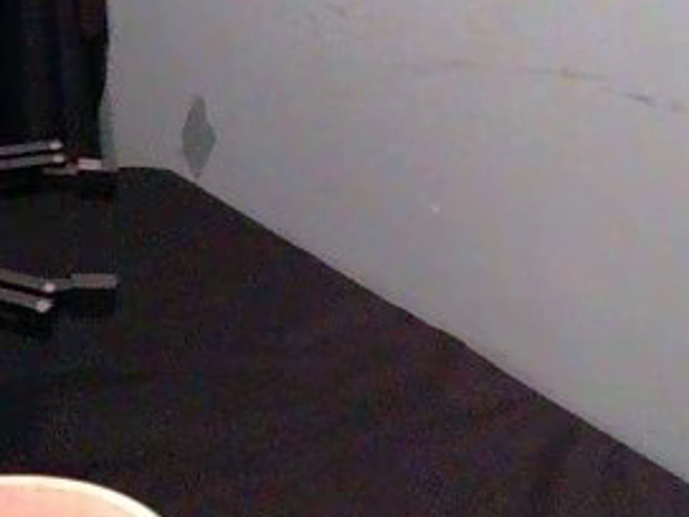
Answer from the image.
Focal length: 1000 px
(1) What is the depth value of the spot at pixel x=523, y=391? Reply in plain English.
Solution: I'd estimate 21.9 in.
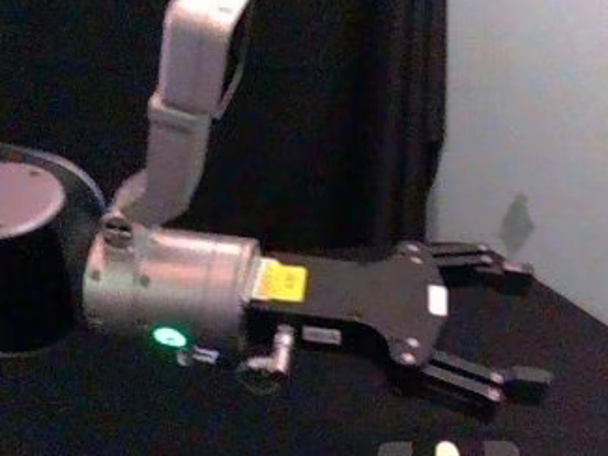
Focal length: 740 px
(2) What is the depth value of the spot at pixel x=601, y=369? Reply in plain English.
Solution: I'd estimate 22.5 in.
